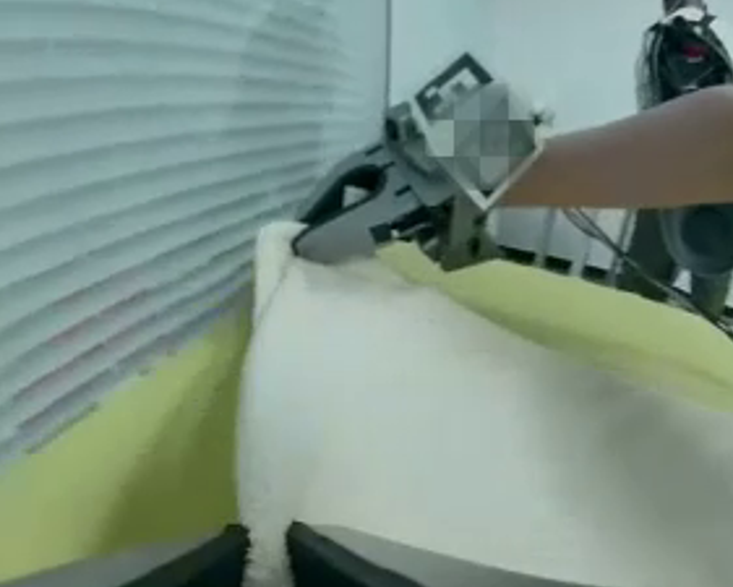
What's the camera depth reading for pixel 37,259? Answer: 17.6 cm
What's the camera depth reading for pixel 324,243? Answer: 30.1 cm
What's the camera depth reading for pixel 470,217? Answer: 29.0 cm
What's the camera depth reading for pixel 246,6? Answer: 29.9 cm
